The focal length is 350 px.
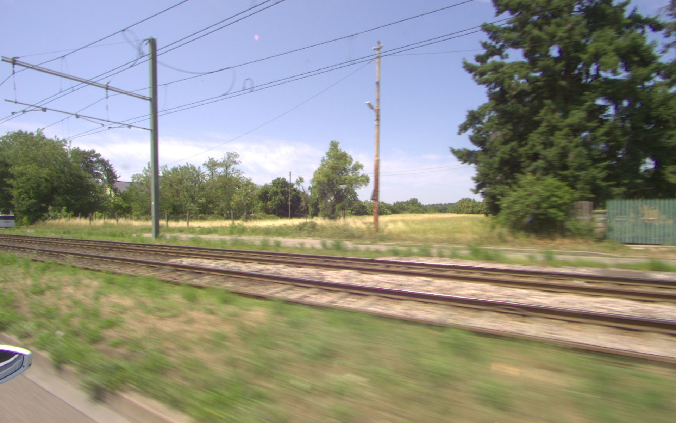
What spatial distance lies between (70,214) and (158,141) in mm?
34026

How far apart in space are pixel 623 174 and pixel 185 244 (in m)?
23.2

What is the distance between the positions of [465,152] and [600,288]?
1943cm

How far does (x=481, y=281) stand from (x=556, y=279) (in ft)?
6.49

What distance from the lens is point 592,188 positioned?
17835 mm

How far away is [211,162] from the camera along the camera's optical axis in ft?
230

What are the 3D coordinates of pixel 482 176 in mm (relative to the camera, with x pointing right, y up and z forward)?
(8888, 2438, 21255)

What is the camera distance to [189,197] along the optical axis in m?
67.6

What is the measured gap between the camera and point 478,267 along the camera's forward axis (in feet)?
28.8

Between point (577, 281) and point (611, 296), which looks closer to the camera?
point (611, 296)

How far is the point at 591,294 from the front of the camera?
6338 mm

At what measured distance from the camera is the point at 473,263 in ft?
32.8

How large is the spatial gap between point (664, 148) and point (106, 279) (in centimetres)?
2524

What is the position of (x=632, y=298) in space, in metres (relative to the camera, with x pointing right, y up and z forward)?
(5.11, -1.35, 6.01)

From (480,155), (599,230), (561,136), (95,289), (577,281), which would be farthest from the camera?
(480,155)

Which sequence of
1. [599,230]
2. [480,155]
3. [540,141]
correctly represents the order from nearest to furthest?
[599,230] < [540,141] < [480,155]

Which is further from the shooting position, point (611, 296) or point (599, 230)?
point (599, 230)

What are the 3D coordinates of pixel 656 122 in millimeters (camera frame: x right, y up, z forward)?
(19421, 5601, 21135)

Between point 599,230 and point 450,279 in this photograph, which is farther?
point 599,230

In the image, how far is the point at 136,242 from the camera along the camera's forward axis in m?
17.5

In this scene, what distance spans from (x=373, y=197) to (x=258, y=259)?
432 inches

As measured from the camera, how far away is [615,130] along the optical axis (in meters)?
17.7

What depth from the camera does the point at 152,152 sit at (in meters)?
19.2
